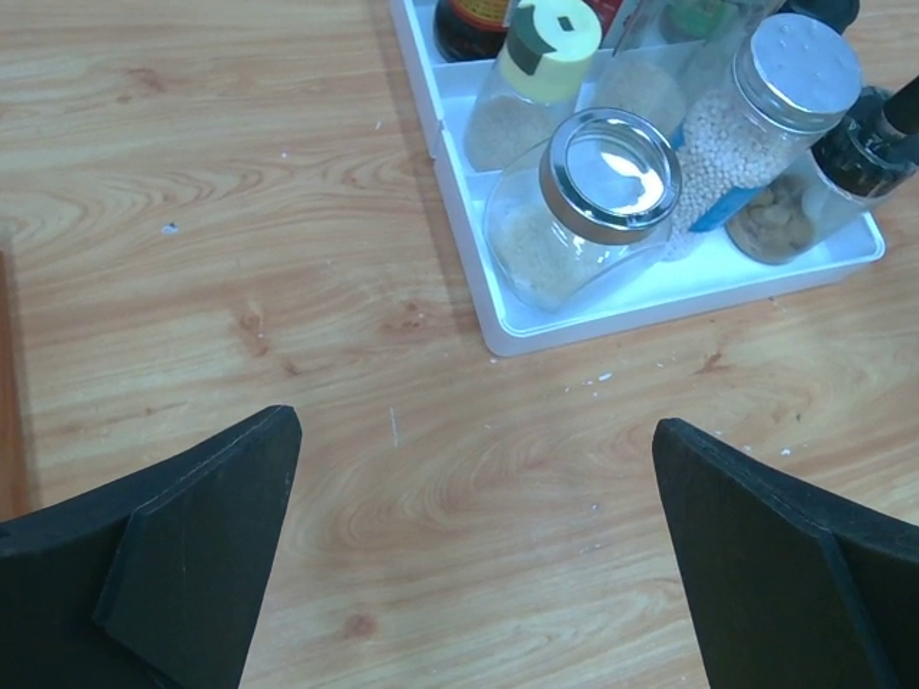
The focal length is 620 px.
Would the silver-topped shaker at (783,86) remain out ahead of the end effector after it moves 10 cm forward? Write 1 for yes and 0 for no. 1
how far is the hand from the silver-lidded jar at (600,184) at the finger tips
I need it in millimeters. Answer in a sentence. The silver-lidded jar at (600,184) sits 186 mm from the gripper's fingertips.
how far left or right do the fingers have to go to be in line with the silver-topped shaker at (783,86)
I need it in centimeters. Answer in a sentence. The left-right offset of the silver-topped shaker at (783,86) with respect to the end effector is 13.3 cm right.
